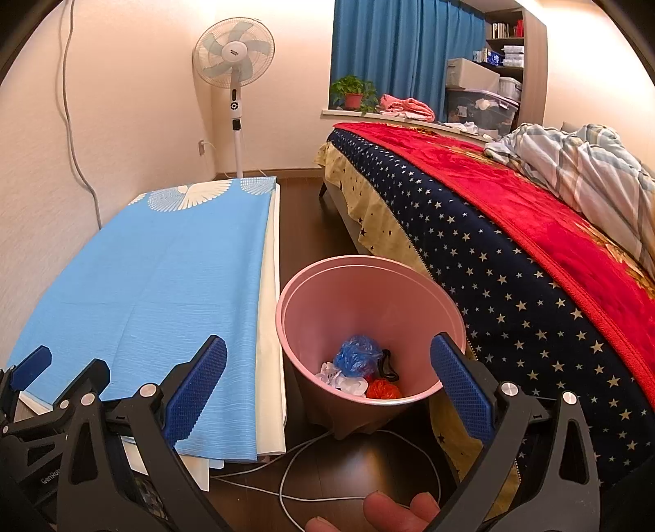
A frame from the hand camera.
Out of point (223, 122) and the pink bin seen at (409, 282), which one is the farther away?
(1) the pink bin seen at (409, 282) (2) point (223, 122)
2
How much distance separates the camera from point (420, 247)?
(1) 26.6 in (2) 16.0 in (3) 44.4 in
2
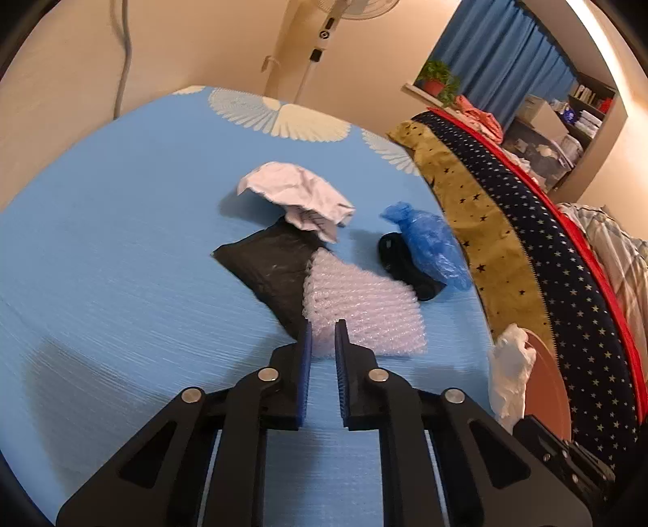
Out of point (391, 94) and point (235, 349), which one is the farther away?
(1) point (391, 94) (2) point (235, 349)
1
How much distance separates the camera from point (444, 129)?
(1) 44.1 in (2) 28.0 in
2
